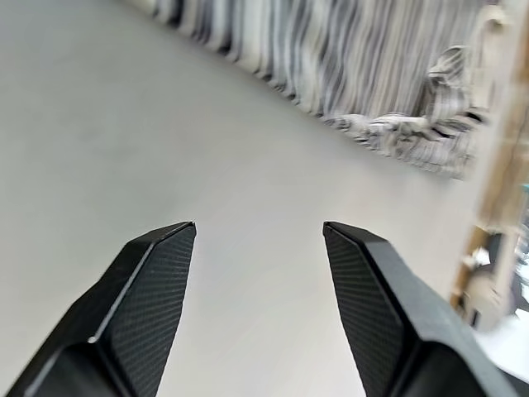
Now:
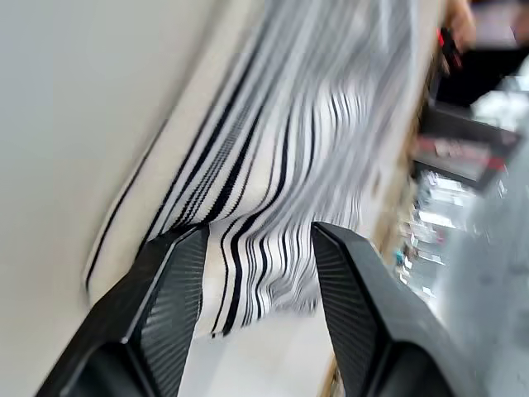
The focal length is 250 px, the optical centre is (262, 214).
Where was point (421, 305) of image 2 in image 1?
on the gripper
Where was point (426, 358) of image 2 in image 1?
on the gripper
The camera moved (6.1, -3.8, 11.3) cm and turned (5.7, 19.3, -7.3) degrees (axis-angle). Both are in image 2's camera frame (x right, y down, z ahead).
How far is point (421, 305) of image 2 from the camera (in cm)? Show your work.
Same point in image 1: it moves with the camera, so can't triangulate
Estimated depth ≈ 5.8 cm
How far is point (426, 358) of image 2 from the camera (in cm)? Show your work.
Same point in image 1: it moves with the camera, so can't triangulate
Estimated depth ≈ 4.9 cm
